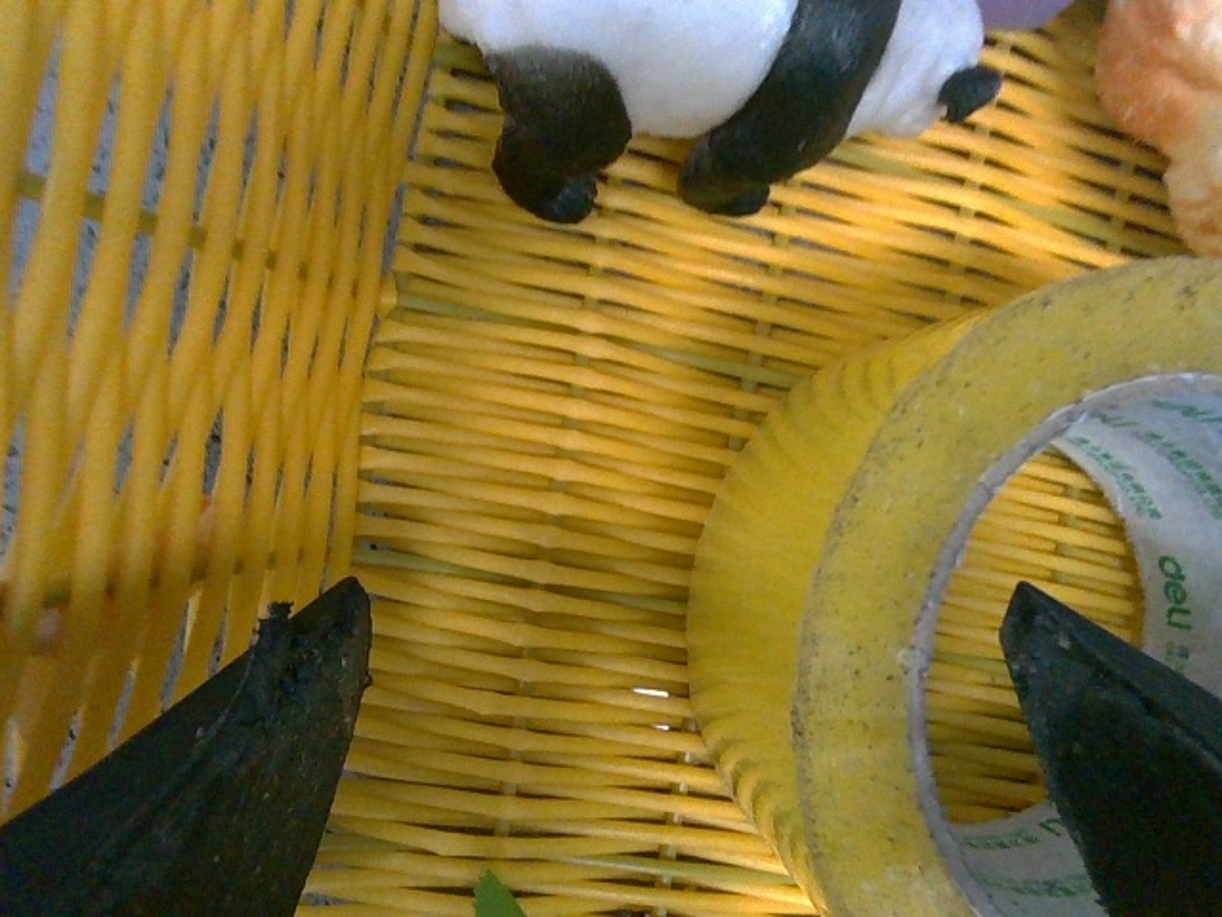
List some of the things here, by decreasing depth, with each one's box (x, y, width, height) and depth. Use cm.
- orange animal figurine: [1098, 0, 124, 256], 12.4 cm
- yellow wicker basket: [0, 0, 1178, 917], 10.7 cm
- panda toy figurine: [439, 0, 562, 224], 10.3 cm
- clear yellow tape roll: [689, 258, 533, 659], 8.8 cm

